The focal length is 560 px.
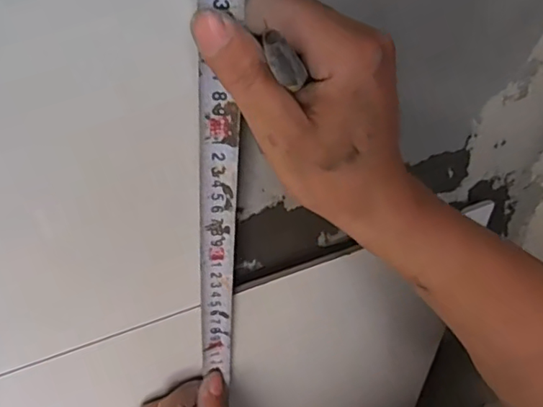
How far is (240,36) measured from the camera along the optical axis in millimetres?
275

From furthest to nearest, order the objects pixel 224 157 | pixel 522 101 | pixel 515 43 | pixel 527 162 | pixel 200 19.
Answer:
pixel 527 162 > pixel 522 101 > pixel 515 43 > pixel 224 157 > pixel 200 19

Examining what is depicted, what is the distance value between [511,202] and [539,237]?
11.9 centimetres

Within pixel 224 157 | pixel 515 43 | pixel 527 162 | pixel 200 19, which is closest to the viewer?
pixel 200 19

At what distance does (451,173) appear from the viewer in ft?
1.738

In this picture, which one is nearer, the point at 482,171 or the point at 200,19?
the point at 200,19

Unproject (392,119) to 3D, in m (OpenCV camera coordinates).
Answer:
(0.065, -0.045, 0.299)

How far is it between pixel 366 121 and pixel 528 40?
27.4 centimetres

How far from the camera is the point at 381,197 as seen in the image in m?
0.306

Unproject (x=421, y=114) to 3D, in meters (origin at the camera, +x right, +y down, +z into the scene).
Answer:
(0.125, -0.074, 0.467)

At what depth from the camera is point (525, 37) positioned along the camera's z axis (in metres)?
0.463

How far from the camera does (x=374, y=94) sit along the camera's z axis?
0.275m

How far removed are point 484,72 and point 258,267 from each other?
0.808ft

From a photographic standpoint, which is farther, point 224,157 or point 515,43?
point 515,43

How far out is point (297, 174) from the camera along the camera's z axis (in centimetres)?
29.3

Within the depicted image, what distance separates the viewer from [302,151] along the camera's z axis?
0.285 metres

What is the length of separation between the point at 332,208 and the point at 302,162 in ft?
0.112

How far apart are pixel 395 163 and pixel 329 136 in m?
0.050

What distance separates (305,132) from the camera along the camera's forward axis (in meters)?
0.280

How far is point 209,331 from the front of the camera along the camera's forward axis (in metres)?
0.434

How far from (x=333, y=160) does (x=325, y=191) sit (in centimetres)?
2.1

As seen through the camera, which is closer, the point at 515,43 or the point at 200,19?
the point at 200,19

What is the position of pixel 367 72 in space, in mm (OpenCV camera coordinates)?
(46, -63, 271)
